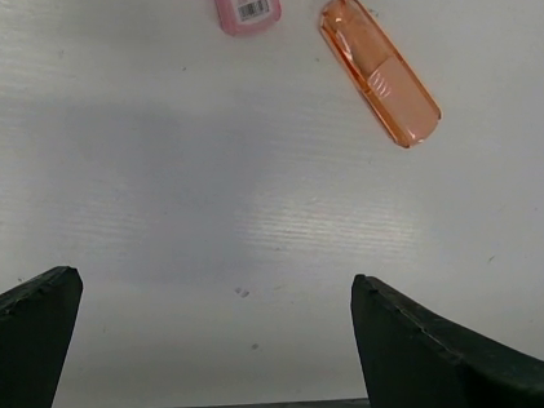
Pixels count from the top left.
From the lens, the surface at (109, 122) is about 23 centimeters away.
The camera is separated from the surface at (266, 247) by 28 centimeters.
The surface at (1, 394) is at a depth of 10 centimeters.
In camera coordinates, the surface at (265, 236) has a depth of 28 centimeters.
